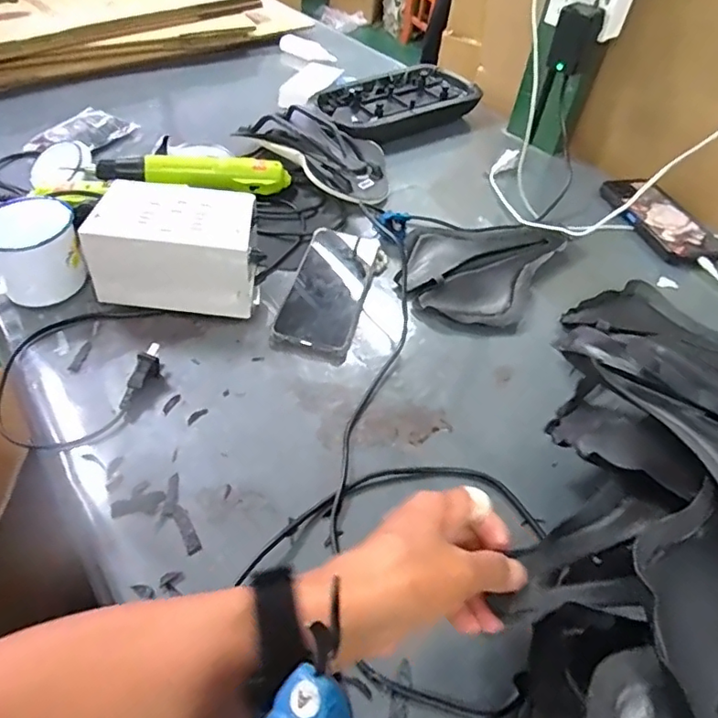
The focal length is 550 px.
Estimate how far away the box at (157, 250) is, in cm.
56.4
